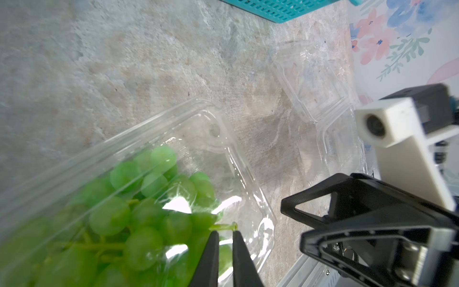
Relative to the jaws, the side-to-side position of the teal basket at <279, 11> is 7.6 centimeters to the right.
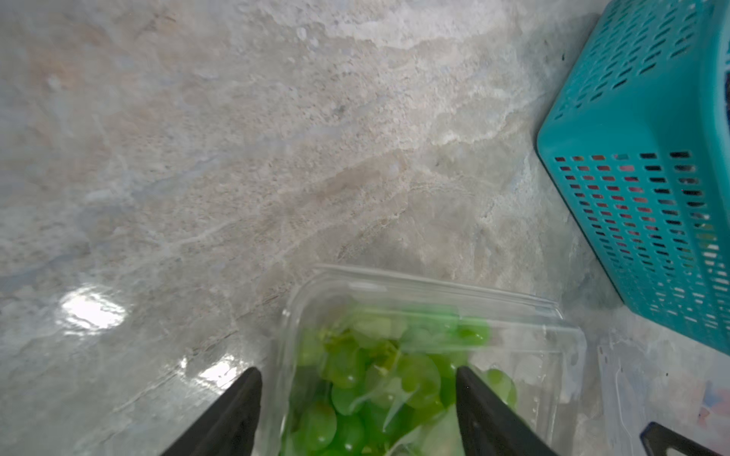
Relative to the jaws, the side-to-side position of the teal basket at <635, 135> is 17.1 centimeters to the right.
